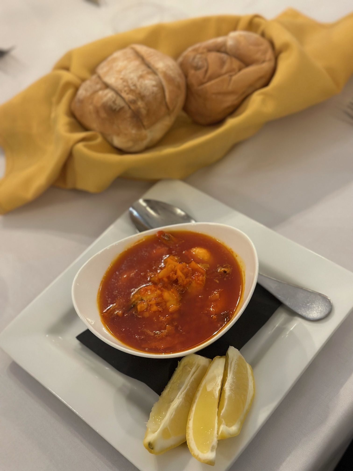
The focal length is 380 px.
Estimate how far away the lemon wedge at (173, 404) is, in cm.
25.2
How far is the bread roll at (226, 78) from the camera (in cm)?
42.6
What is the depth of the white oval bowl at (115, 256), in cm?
31.0
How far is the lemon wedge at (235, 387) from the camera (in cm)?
25.1
